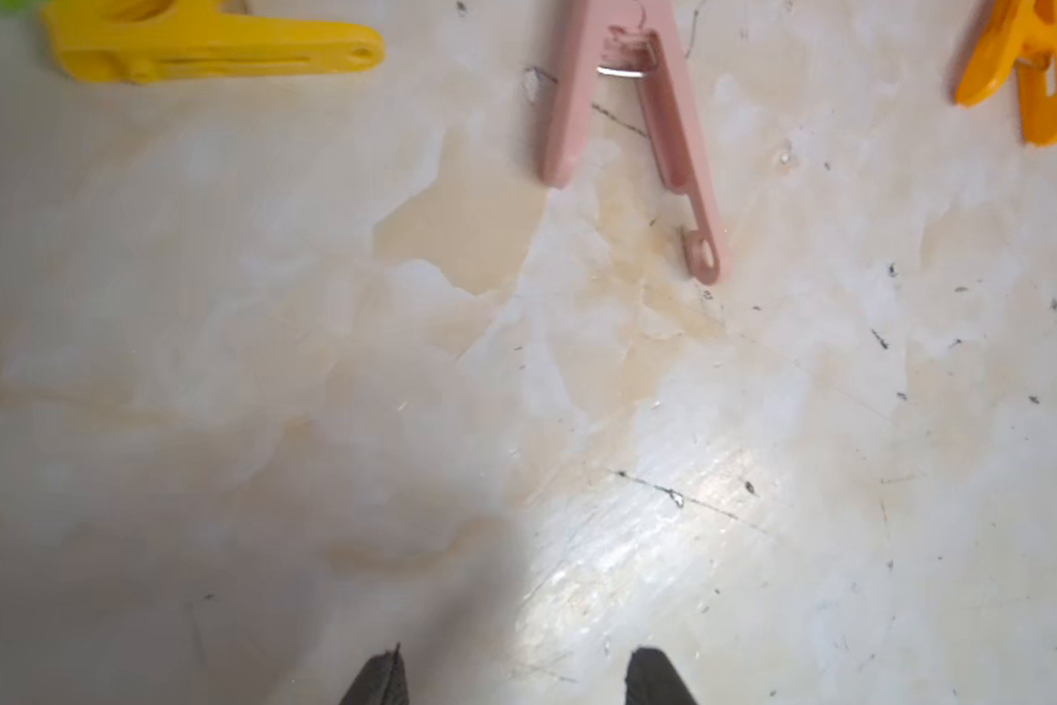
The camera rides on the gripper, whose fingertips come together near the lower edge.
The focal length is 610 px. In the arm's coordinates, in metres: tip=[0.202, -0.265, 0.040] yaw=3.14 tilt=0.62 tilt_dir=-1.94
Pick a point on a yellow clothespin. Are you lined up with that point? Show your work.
Yellow clothespin: pixel (144, 27)
Where the gripper would land if it went straight down: (467, 632)
Gap right in the picture ~ -0.059 m
Gap up in the picture ~ 0.105 m
Picture right, in the arm's axes = (cos(yaw), sin(yaw)) = (cos(3.14), sin(3.14)) = (-1.000, 0.002)
Picture up, in the arm's axes = (-sin(yaw), cos(yaw)) = (-0.002, -1.000)
Move = gap right * picture right + gap up * picture up = -0.059 * (-1.000, 0.002) + 0.105 * (-0.002, -1.000) = (0.059, -0.105) m
New position = tip + move = (0.202, -0.265) + (0.059, -0.105) = (0.261, -0.370) m
Length of the move = sqrt(0.059**2 + (-0.105)**2) = 0.120 m
Lined up (within 0.02 m)? 0.120 >= 0.02, so no
